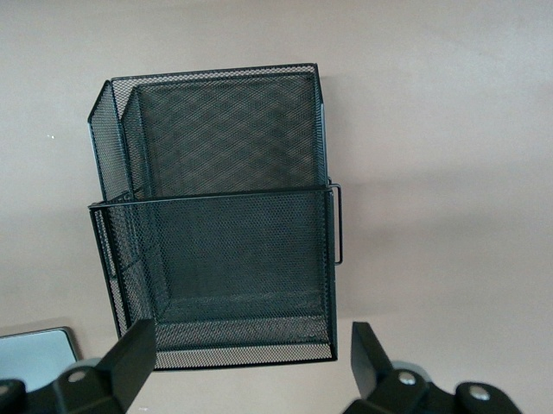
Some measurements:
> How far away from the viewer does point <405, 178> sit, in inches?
18.9in
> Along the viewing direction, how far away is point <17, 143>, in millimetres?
473mm
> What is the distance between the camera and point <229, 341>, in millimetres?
406mm
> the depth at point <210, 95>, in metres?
0.452m
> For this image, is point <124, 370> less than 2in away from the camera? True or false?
false
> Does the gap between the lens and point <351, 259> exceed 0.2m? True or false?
true
